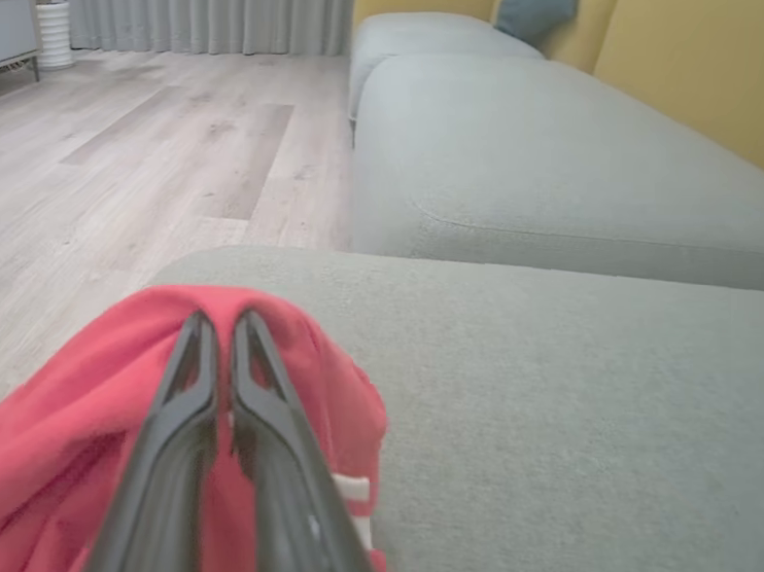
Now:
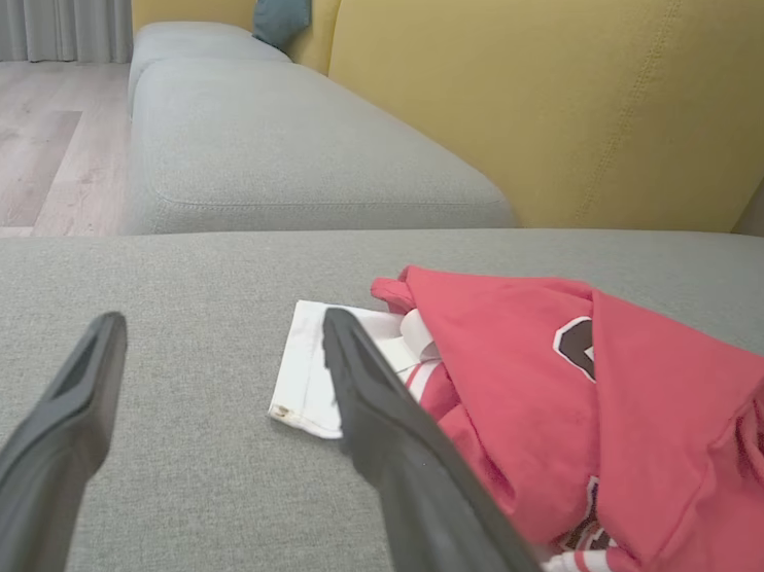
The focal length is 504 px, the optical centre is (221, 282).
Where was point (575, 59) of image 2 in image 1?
out of view
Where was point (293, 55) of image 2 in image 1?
[547, 50]
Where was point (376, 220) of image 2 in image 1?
[694, 268]
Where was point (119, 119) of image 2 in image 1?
[332, 115]
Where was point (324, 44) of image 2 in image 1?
[592, 39]
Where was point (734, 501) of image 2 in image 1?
out of view
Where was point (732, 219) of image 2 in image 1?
out of view
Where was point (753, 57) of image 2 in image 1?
out of view
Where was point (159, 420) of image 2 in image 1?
[516, 506]
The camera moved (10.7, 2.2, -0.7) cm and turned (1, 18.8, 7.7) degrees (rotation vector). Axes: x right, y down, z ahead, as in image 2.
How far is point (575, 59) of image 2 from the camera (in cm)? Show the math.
In image 1: out of view, so can't triangulate
Depth by eye ≈ 67.6 cm
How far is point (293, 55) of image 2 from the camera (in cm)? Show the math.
In image 1: (547, 50)
Lens distortion: too large to triangulate
Depth by eye ≈ 188.9 cm
